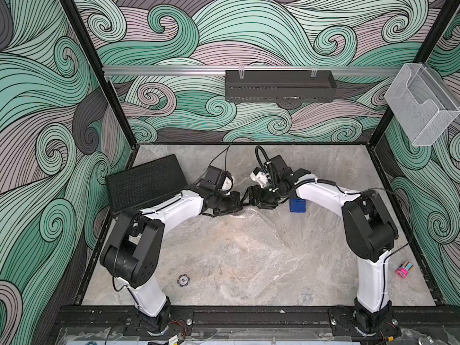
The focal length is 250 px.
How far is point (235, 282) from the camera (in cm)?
82.7
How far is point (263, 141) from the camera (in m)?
1.29
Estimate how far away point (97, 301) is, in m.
0.79
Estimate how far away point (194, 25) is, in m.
0.86
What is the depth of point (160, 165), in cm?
107.8
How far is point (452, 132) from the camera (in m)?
0.81
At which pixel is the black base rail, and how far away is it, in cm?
(123, 318), 74.7 cm
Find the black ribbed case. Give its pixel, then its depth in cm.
(128, 190), 99.6 cm
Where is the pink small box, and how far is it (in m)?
(403, 271), 0.821 m
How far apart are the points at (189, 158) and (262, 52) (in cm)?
56.3
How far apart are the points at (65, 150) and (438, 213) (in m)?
1.27
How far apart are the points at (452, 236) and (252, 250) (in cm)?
65.5
